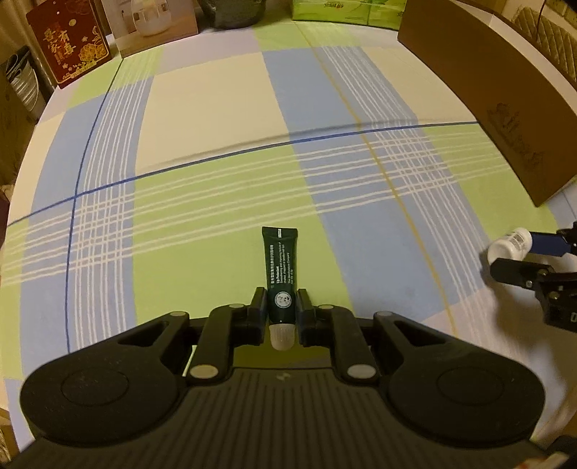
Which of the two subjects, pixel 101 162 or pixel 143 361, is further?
pixel 101 162

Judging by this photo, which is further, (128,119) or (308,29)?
(308,29)

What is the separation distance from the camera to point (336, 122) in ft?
0.800

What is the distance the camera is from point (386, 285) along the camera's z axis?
177 mm

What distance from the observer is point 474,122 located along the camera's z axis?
0.261 m

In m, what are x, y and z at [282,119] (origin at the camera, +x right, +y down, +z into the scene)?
(0.000, -0.107, 0.244)

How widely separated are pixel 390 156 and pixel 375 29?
0.318 metres

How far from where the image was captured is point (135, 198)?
0.207 metres

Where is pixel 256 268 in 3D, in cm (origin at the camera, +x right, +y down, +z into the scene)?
(-1.9, 2.6, 18.3)

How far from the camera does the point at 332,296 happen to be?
0.174m

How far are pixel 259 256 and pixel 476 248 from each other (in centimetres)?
18.4

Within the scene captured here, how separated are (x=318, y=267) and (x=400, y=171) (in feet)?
0.390

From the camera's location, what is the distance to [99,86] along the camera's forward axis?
282 millimetres

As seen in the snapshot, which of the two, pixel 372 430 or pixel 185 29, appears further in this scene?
pixel 185 29

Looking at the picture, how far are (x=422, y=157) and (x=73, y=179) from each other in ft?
1.167

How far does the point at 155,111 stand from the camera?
0.252 metres

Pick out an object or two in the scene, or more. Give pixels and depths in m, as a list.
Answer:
- dark green tube (279,263): 0.169 m
- bottle (510,243): 0.147 m

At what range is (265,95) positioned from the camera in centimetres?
26.0
